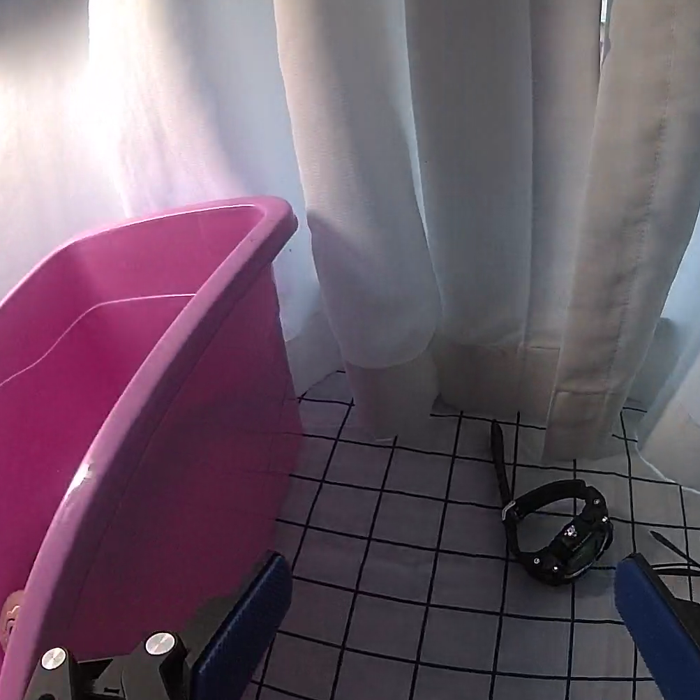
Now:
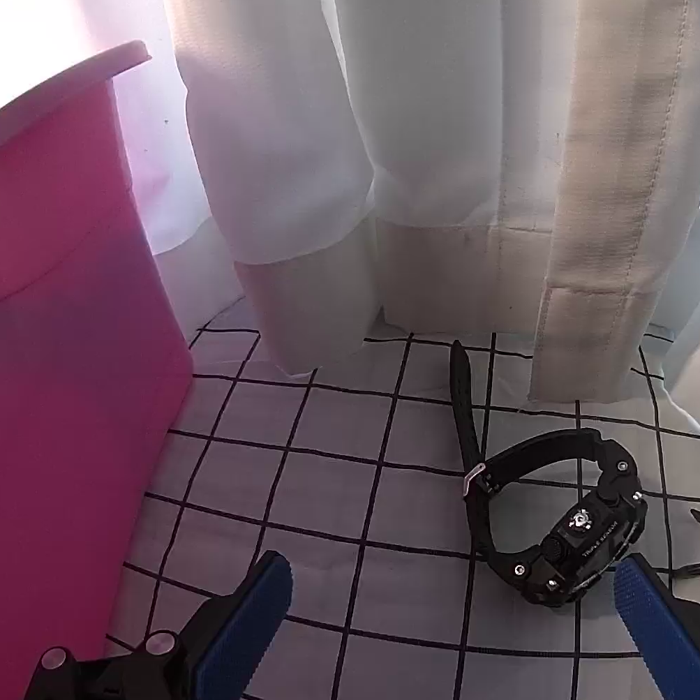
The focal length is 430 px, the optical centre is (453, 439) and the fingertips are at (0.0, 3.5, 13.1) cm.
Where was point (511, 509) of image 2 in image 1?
[530, 527]
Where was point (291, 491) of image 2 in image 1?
[386, 518]
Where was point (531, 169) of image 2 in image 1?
[547, 311]
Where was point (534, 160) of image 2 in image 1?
[550, 306]
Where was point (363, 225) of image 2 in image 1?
[432, 340]
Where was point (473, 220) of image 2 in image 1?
[507, 341]
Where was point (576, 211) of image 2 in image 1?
[574, 346]
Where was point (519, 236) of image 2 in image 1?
[537, 352]
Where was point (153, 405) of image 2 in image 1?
[271, 454]
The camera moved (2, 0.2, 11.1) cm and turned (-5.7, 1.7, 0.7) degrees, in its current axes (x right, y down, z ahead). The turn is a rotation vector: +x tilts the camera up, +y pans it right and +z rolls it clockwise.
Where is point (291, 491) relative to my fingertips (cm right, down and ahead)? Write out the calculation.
Same point in image 1: (386, 518)
Lens distortion: too large to triangulate
Depth ≈ 18.7 cm
Right of the camera ≈ -7.5 cm
Down from the camera ≈ 2.4 cm
From the fingertips = (right, down, depth) - fingertips = (-7.5, 2.4, 18.7) - (0.0, 3.5, 13.1) = (-7.5, -1.1, 5.6) cm
Between the fingers? no
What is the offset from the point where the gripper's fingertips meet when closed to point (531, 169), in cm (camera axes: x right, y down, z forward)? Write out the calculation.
Same point in image 1: (547, 311)
Lens distortion: too large to triangulate
Depth ≈ 15.5 cm
Right of the camera ≈ 3.3 cm
Down from the camera ≈ -11.5 cm
From the fingertips = (right, down, depth) - fingertips = (3.3, -11.5, 15.5) - (0.0, 3.5, 13.1) = (3.3, -15.0, 2.4) cm
Between the fingers? no
